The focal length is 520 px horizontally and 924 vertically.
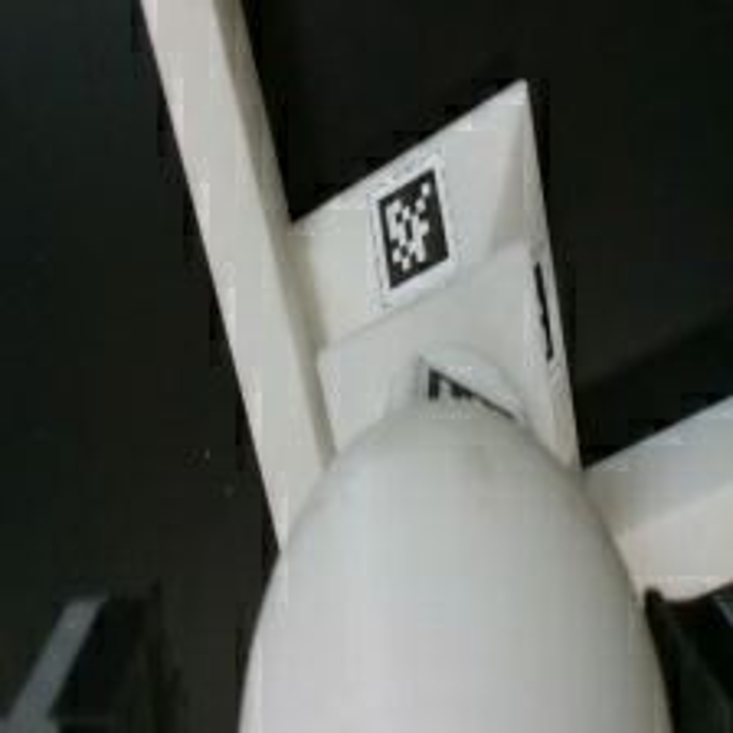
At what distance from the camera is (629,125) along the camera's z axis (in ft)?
0.59

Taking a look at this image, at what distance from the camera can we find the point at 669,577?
17.5 cm

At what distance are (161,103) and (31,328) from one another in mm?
78

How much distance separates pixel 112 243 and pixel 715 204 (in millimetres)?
223

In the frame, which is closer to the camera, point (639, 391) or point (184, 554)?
point (639, 391)

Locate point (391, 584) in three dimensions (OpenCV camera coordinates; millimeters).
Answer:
(3, 18, 75)

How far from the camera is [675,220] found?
18.6cm

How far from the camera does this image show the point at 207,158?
6.44 inches

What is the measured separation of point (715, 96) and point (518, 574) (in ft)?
0.52

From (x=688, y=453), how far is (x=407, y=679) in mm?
159

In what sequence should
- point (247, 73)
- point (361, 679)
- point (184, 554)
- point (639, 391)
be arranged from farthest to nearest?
point (184, 554) > point (639, 391) > point (247, 73) > point (361, 679)

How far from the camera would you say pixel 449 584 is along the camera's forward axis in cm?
7.3

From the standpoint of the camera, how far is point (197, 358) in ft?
0.68

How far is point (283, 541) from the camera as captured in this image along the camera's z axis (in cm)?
18.6

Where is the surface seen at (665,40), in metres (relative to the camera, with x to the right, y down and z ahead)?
(0.100, -0.061, 0.176)

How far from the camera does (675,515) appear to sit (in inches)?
6.77

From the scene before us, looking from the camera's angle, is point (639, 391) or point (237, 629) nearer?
point (639, 391)

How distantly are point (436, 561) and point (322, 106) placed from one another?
135 millimetres

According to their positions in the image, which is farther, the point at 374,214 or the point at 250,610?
the point at 250,610

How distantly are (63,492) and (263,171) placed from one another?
126 millimetres

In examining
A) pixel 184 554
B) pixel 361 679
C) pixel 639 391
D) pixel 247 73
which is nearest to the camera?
pixel 361 679

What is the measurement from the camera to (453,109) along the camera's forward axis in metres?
0.18

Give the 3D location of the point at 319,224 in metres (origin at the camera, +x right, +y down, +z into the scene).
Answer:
(-0.019, -0.027, 0.183)
